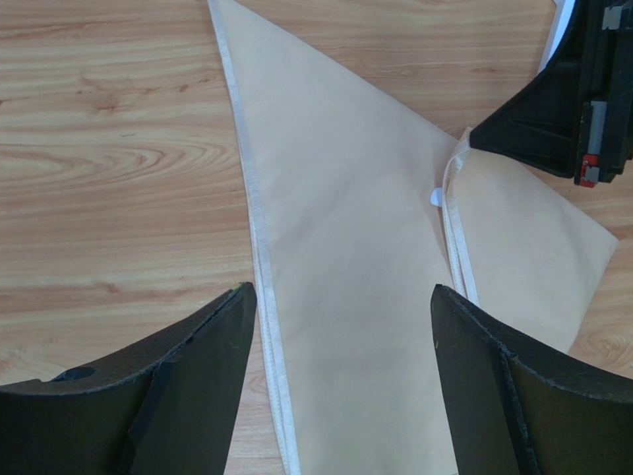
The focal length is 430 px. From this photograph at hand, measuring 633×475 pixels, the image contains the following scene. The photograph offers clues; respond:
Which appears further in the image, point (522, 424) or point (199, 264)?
point (199, 264)

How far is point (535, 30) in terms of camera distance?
42.9 cm

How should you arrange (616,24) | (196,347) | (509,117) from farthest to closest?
1. (509,117)
2. (616,24)
3. (196,347)

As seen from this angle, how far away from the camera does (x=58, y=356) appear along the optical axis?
1.160ft

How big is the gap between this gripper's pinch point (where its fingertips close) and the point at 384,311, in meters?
0.227

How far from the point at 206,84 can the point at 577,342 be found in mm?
412

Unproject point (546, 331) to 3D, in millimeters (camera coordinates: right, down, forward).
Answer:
(204, 83, 364)

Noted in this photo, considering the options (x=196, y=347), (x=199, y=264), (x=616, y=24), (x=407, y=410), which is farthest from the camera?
(x=199, y=264)

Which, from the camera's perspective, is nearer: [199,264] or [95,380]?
[95,380]

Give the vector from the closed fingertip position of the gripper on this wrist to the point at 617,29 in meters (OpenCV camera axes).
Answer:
(0.126, -0.114, 0.035)

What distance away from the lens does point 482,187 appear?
0.391 m

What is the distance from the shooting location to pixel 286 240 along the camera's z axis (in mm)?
376

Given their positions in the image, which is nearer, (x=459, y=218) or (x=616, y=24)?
(x=616, y=24)

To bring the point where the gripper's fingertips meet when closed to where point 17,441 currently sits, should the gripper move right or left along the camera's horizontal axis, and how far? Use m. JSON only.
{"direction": "left", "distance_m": 0.042}

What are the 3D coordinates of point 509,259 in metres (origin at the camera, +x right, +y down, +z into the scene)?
(0.175, 0.020, 0.377)

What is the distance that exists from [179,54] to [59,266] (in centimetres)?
21.8

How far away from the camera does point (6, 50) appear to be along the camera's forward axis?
40.9cm

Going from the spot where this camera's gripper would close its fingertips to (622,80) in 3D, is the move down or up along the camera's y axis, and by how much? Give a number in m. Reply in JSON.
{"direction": "up", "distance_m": 0.095}

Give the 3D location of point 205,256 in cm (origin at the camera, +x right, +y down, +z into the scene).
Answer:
(-9.4, 1.7, 37.3)

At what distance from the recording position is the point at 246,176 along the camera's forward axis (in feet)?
1.272

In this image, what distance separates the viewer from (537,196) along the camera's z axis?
391mm

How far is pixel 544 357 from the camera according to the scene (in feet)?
0.270

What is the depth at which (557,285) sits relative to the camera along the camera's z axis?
373 millimetres

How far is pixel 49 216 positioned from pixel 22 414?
0.387 meters

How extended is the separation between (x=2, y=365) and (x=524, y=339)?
0.399 metres

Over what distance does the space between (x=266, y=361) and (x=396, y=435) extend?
12.3cm

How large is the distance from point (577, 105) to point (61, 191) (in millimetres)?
396
